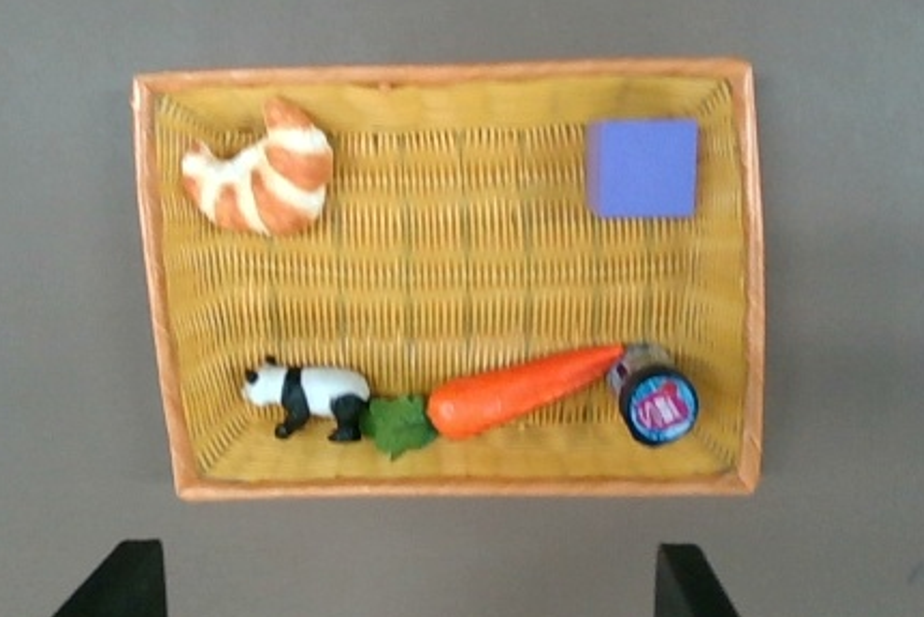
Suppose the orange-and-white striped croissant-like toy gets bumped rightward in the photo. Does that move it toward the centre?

yes

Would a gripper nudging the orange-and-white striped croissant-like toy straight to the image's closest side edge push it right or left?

left

